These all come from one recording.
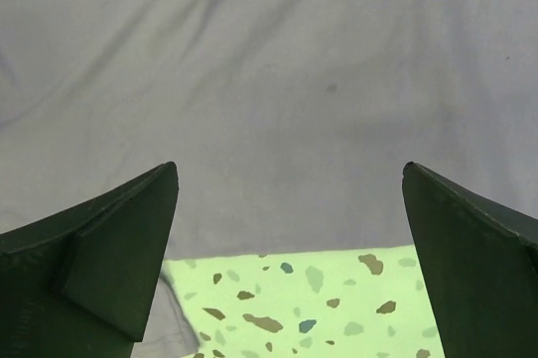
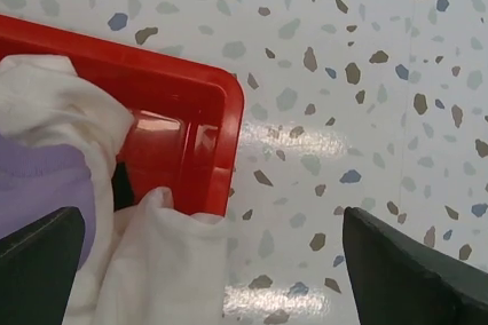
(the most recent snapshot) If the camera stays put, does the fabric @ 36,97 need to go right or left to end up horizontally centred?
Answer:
Right
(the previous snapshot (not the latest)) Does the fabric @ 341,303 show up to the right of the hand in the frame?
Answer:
Yes
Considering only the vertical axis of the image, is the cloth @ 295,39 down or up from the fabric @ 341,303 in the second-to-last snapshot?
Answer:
Up
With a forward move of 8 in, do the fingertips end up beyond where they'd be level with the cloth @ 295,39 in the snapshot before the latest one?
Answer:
Yes
